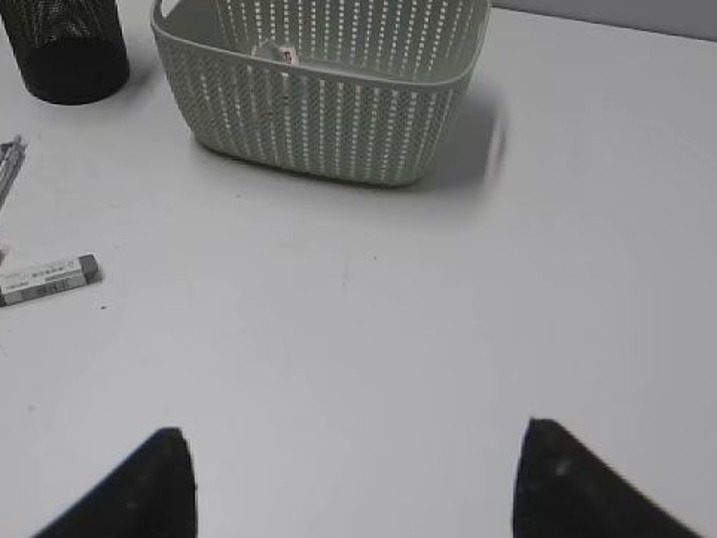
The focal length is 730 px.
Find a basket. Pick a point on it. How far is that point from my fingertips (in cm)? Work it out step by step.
Where the fingertips would meet: pixel (360, 482), depth ≈ 12.1 cm
Basket: pixel (369, 100), depth ≈ 43.9 cm
Forward = object depth - fingertip depth = 43.9 - 12.1 = 31.8 cm
Right of the fingertips ≈ 0.3 cm
Down from the fingertips ≈ -16.3 cm
Total distance = √(forward² + right² + down²) = √(31.8² + 0.3² + (-16.3)²) = 35.7 cm
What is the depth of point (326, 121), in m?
0.46
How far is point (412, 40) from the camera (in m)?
0.56
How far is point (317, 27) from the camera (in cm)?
56.3
